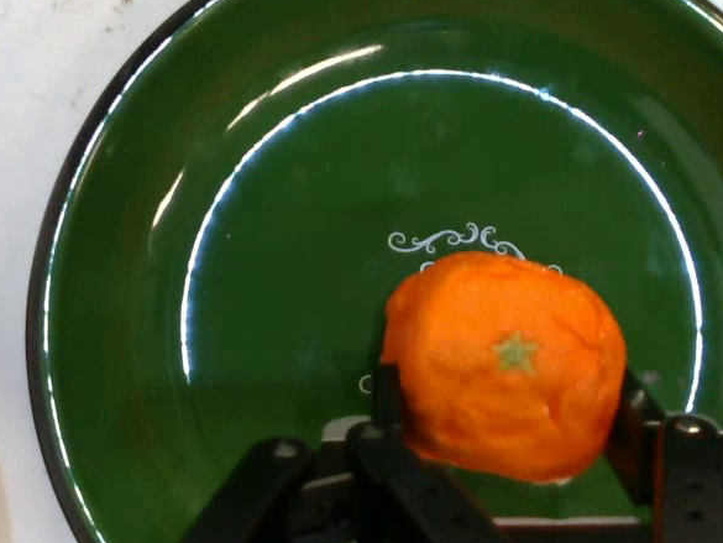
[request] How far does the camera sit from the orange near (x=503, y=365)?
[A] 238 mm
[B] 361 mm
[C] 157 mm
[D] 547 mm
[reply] [C] 157 mm
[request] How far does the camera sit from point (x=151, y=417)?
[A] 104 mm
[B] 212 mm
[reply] [B] 212 mm
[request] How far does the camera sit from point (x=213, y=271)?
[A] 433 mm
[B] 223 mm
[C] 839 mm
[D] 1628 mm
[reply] [B] 223 mm
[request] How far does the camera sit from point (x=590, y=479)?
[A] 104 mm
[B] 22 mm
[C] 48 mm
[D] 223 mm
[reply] [D] 223 mm
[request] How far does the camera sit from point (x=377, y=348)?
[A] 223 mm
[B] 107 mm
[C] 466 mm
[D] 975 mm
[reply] [A] 223 mm
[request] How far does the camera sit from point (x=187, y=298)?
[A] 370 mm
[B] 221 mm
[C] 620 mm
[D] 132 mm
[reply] [B] 221 mm
